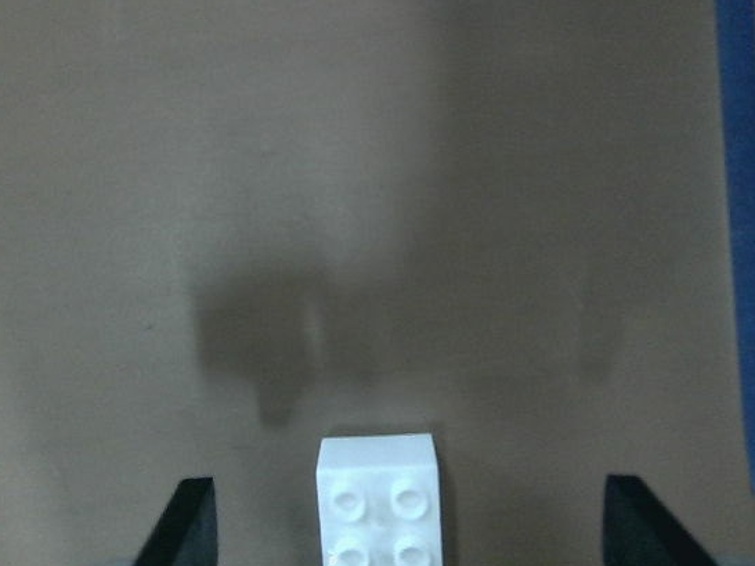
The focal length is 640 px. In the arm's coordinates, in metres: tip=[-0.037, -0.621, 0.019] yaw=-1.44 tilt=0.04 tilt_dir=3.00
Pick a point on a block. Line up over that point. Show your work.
Block: pixel (379, 505)
Going straight down, the gripper lands at: (410, 459)
Gap right in the image ≈ -0.009 m
Gap up in the image ≈ -0.013 m
Image right, in the arm's axes = (cos(yaw), sin(yaw)) = (cos(-1.44), sin(-1.44)) = (0.130, -0.991)
Image up, in the arm's axes = (-sin(yaw), cos(yaw)) = (0.991, 0.130)
Move = gap right × image right + gap up × image up = -0.009 × (0.130, -0.991) + (-0.013) × (0.991, 0.130) = (-0.014, 0.007) m
Target = tip + move = (-0.037, -0.621) + (-0.014, 0.007) = (-0.051, -0.614) m
Length of the move = √((-0.014)² + 0.007²) = 0.016 m
Already lined up (within 0.02 m)? 0.016 < 0.02, so yes
